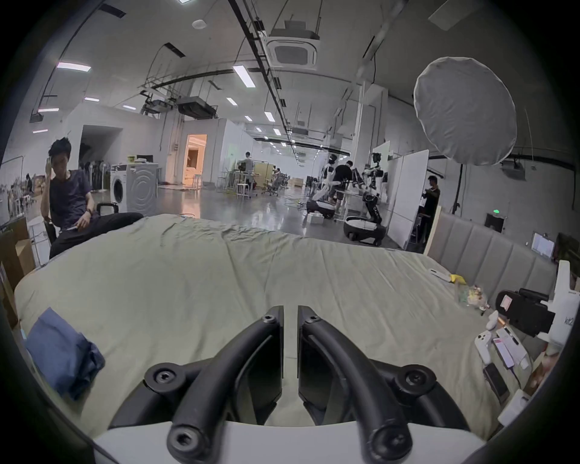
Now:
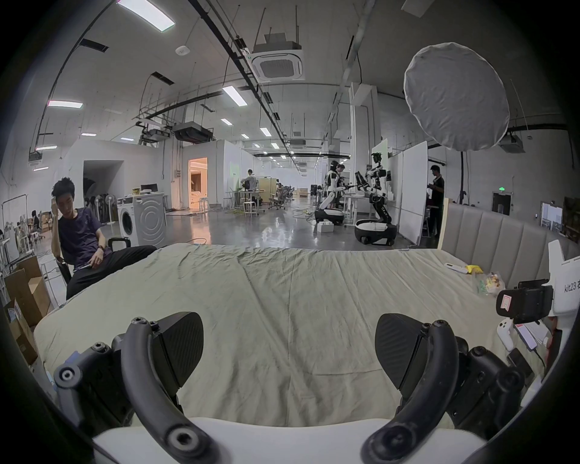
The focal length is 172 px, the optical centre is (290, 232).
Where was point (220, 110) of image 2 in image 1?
[227, 88]
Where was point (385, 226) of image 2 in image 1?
[375, 226]
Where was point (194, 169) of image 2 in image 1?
[192, 144]
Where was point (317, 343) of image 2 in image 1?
[289, 324]
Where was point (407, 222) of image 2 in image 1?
[397, 226]
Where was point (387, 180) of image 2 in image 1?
[383, 181]
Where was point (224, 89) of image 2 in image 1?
[234, 68]
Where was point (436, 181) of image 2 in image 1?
[432, 190]
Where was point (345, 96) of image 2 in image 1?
[355, 93]
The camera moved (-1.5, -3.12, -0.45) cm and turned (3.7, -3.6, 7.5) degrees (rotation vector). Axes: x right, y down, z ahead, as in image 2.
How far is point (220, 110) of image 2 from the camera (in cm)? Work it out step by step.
Match in image 1: (227, 88)
Lens distortion: too large to triangulate
Estimated depth ≈ 566.6 cm
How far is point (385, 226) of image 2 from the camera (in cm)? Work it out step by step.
Match in image 1: (375, 226)
Lens distortion: too large to triangulate
Estimated depth ≈ 252.5 cm
